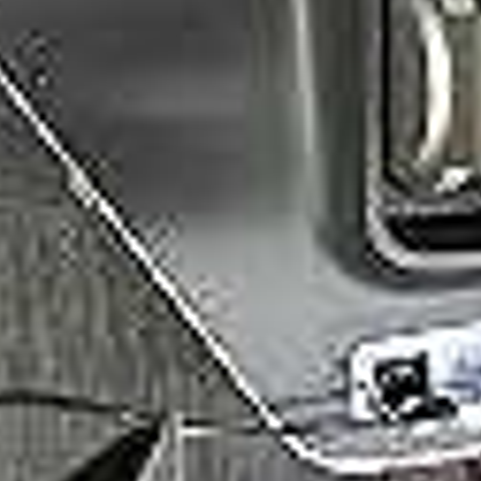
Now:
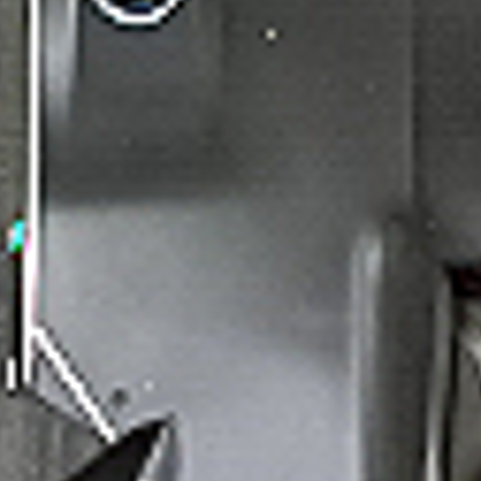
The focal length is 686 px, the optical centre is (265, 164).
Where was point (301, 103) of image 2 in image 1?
out of view
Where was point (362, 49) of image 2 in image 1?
out of view
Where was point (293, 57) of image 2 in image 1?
out of view
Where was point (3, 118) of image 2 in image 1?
out of view
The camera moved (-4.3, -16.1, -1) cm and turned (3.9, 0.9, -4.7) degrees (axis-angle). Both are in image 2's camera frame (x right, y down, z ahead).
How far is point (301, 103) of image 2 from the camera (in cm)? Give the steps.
Match in image 1: out of view, so can't triangulate
Depth ≈ 40.7 cm
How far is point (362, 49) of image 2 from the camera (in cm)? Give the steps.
Match in image 1: out of view, so can't triangulate
Depth ≈ 42.0 cm
